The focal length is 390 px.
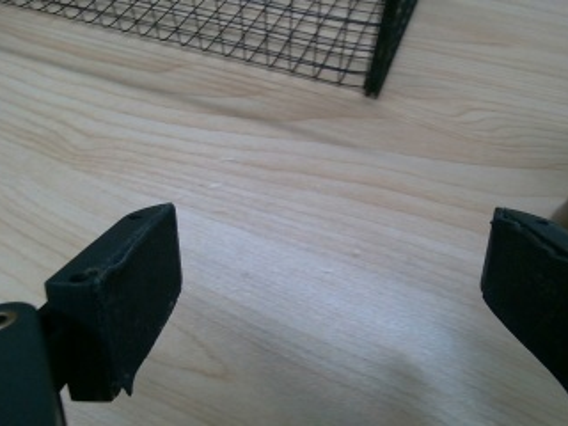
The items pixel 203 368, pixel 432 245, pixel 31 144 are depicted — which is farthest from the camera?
pixel 31 144

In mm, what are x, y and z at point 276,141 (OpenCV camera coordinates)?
(-3, -33, 178)

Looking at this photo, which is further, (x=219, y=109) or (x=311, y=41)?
(x=311, y=41)

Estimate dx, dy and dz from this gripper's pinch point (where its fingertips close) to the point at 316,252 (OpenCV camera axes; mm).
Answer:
(-1, 9, 33)

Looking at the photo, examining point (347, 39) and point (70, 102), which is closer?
point (70, 102)

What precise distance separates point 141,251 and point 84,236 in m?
0.09

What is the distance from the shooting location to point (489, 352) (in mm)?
122

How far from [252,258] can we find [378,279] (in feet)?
0.15

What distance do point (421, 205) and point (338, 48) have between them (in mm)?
114

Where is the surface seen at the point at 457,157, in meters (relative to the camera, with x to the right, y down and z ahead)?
(0.079, -0.025, 0.172)

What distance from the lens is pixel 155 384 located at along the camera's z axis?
4.69 inches

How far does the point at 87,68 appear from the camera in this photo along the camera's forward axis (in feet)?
0.69

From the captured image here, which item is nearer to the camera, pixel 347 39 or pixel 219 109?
pixel 219 109

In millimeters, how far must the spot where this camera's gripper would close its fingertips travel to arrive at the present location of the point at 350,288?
33

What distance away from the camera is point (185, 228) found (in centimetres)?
15.2

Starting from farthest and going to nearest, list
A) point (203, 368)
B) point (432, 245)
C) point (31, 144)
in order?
point (31, 144) → point (432, 245) → point (203, 368)

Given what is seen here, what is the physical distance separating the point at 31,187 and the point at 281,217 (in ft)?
0.35

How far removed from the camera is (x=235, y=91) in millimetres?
199

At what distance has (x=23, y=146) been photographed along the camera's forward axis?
17.8 cm

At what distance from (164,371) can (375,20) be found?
22.7 cm

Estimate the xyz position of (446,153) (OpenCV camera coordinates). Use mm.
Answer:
(74, -27, 173)

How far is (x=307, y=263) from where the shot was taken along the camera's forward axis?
0.14 m

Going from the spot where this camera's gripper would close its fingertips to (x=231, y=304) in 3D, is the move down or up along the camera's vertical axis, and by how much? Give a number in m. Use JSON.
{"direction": "down", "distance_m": 0.025}

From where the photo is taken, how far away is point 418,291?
5.31 inches

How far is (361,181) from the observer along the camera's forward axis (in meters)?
0.16

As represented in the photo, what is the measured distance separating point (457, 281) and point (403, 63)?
13.3 centimetres

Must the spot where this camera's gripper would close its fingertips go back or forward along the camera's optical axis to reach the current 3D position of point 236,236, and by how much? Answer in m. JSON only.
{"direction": "forward", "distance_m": 0.037}
